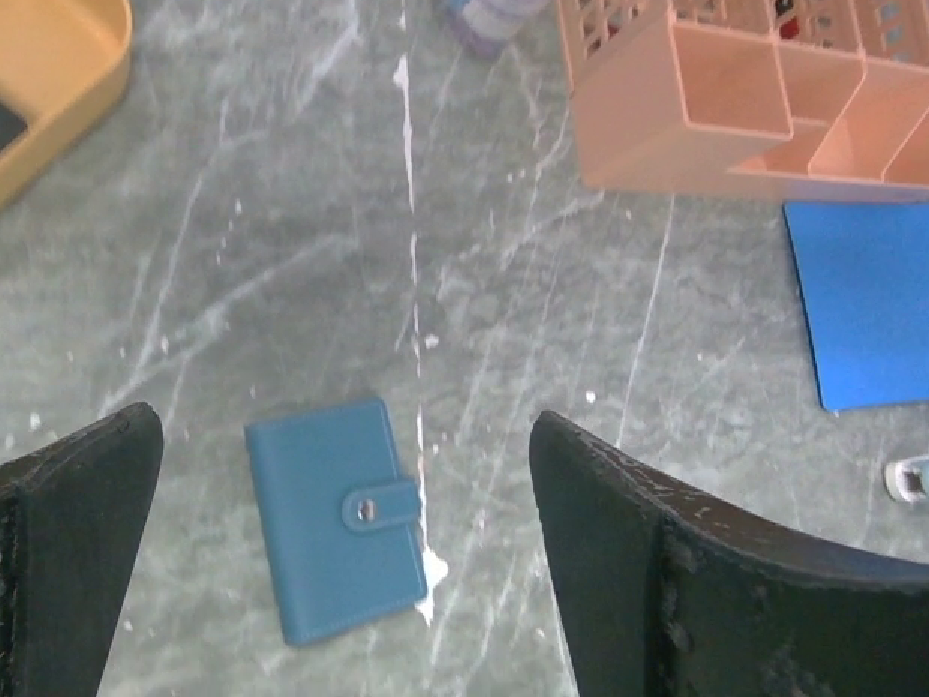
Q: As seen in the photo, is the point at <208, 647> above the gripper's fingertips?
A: no
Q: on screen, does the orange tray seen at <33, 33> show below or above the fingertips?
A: above
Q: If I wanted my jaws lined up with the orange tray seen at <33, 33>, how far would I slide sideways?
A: 16 centimeters to the left
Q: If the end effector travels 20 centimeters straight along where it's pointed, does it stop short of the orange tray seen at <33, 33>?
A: yes
